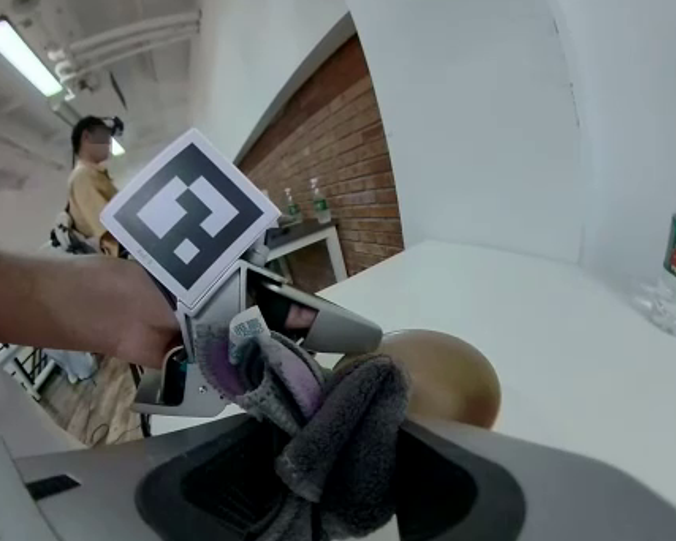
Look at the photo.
**Give me the range from the camera to the bunched grey cloth at (345,402).
A. 9cm
B. 4cm
C. 6cm
D. 3cm**
A

**how far the spot at pixel (307,226) from the bunched grey cloth at (345,402)
A. 120cm
B. 68cm
C. 22cm
D. 38cm**
A

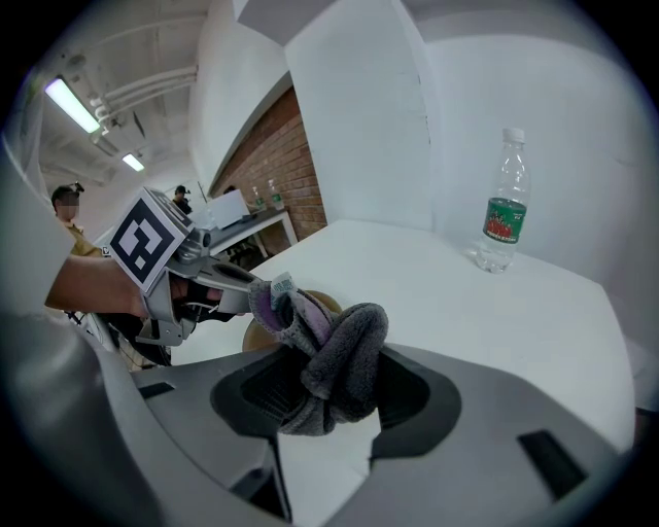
**Give me the range from the camera to the bunched grey cloth at (334,360).
A. 17cm
B. 8cm
C. 35cm**
B

**how far the bunched grey cloth at (334,360) from the spot at pixel (466,291)
A. 22cm
B. 13cm
C. 69cm
D. 39cm**
A

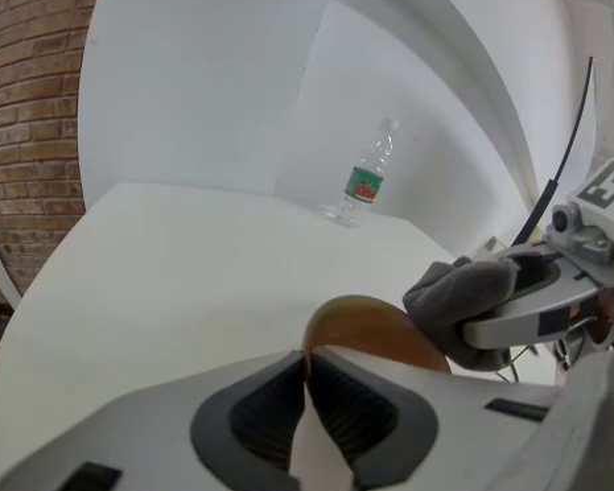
**Give me the range from the camera to the cloth at (460,294).
A. 17cm
B. 10cm**
B

**how far the spot at pixel (271,193) from the cloth at (460,294)
A. 24cm
B. 9cm
C. 15cm
D. 39cm**
D

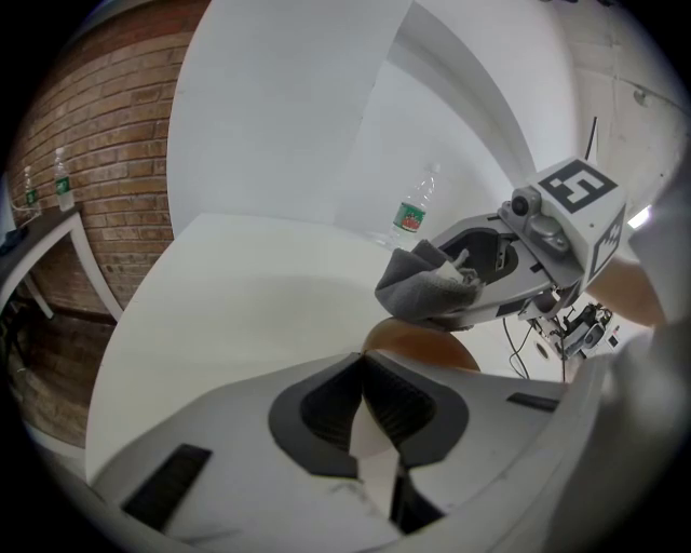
**Give me the range from the camera to the cloth at (424,286).
A. 15cm
B. 5cm
C. 10cm
D. 7cm**
C

**how far the spot at pixel (246,199) from the cloth at (424,286)
A. 143cm
B. 74cm
C. 38cm**
C

